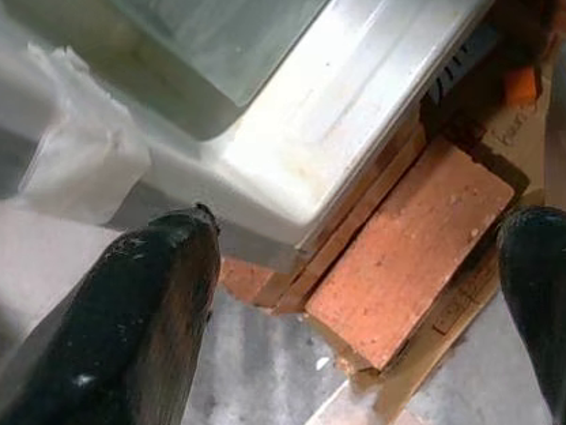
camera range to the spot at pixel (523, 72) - 54.0 centimetres
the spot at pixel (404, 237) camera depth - 50.8 centimetres
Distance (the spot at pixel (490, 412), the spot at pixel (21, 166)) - 52.6 centimetres
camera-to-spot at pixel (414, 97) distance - 34.4 centimetres
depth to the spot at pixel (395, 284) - 50.9 centimetres
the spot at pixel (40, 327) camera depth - 6.6 centimetres
